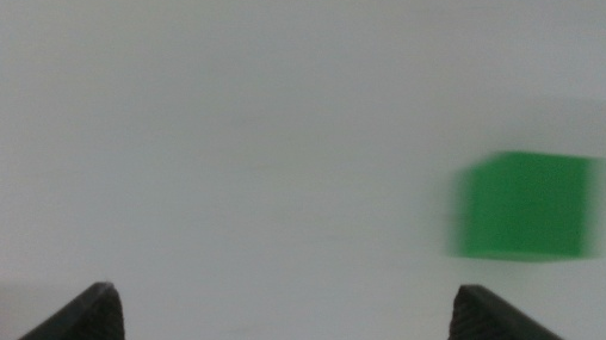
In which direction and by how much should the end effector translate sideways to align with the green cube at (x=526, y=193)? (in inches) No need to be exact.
right by 5 inches
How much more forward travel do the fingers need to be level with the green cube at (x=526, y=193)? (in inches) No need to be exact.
6 inches
